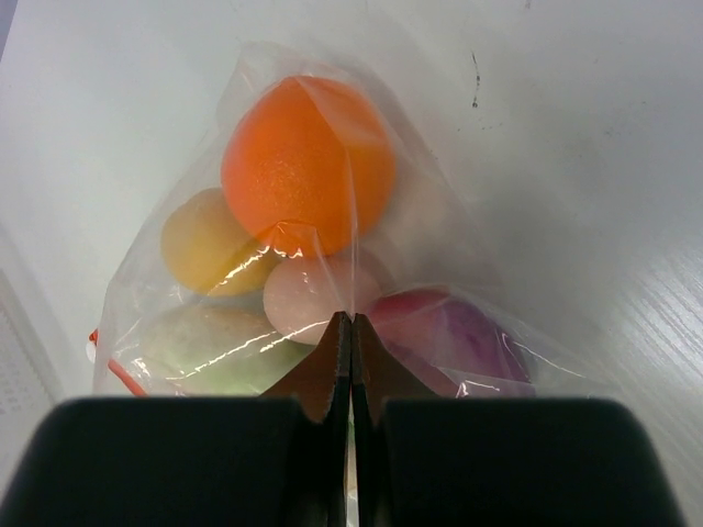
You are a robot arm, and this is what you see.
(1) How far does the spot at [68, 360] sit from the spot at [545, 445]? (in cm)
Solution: Close to 48.8cm.
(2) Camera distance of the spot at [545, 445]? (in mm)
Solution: Roughly 31mm from the viewpoint.
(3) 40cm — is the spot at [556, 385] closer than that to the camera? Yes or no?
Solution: Yes.
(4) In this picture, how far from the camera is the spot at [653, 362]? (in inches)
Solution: Close to 6.4in.
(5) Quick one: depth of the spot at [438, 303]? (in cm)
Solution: Estimated at 19.3cm.
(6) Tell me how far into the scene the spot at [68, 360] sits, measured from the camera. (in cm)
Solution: I'd estimate 41.4cm.
